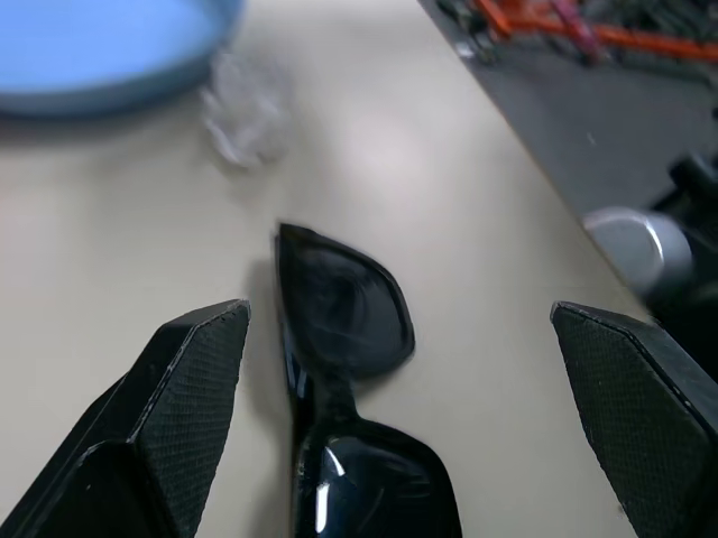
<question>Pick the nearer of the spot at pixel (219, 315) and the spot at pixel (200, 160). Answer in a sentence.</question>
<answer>Comparing the spot at pixel (219, 315) and the spot at pixel (200, 160), the smaller distance from the camera belongs to the spot at pixel (219, 315).</answer>
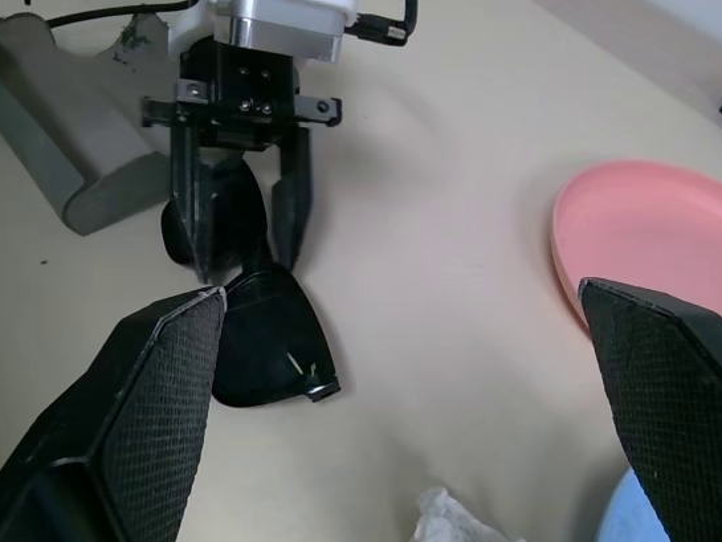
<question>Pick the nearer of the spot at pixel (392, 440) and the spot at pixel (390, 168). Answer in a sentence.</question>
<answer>Comparing the spot at pixel (392, 440) and the spot at pixel (390, 168), the smaller distance from the camera belongs to the spot at pixel (392, 440).</answer>
